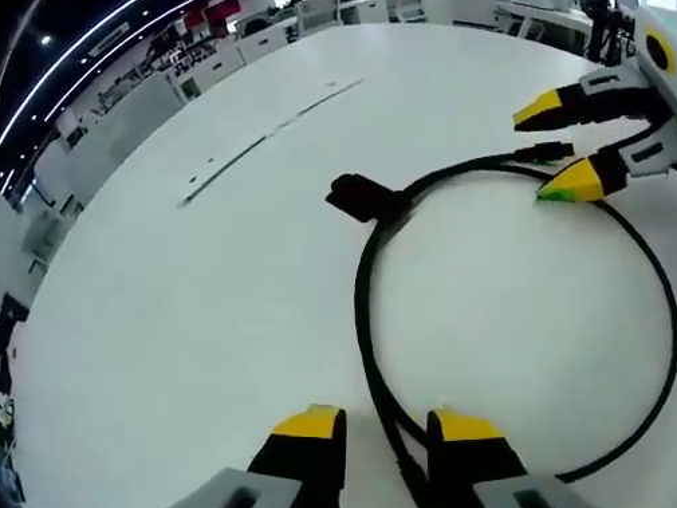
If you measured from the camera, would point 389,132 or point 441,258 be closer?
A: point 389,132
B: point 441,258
B
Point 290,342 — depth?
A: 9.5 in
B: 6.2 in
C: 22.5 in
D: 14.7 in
B
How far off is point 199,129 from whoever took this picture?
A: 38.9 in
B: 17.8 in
B
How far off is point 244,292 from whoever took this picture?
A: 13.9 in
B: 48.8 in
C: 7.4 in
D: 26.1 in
C
